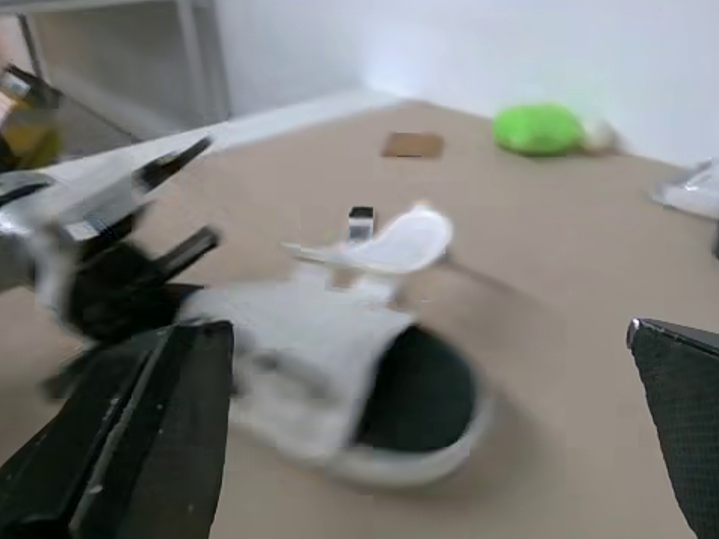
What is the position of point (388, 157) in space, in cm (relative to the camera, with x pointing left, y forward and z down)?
(-3.4, 67.7, -12.8)

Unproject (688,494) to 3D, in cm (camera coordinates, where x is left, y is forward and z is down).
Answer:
(-4.8, 8.3, 3.3)

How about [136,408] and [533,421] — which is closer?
[136,408]

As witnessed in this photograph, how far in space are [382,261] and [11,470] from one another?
1.256 ft

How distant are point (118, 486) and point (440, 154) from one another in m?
0.646

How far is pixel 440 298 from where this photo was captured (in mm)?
403

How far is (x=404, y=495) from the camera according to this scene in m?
0.258

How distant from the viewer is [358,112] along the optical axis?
2.795 ft

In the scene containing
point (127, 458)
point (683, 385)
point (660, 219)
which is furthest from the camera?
point (660, 219)

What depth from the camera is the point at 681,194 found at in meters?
0.514

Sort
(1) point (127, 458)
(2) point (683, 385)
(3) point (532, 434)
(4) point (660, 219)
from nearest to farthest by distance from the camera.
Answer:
(1) point (127, 458)
(2) point (683, 385)
(3) point (532, 434)
(4) point (660, 219)

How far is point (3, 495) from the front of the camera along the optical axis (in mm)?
58

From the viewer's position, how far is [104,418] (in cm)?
6.5

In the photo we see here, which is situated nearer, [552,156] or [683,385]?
[683,385]

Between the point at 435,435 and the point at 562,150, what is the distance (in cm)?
47.1

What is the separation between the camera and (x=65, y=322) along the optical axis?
1.055 ft

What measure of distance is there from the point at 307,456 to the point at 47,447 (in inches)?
8.86

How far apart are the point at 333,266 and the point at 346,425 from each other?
0.178 meters

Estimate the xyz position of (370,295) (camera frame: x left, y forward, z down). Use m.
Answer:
(-0.008, 0.399, 0.017)

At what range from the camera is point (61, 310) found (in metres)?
0.316

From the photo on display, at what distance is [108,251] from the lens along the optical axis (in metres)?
0.320
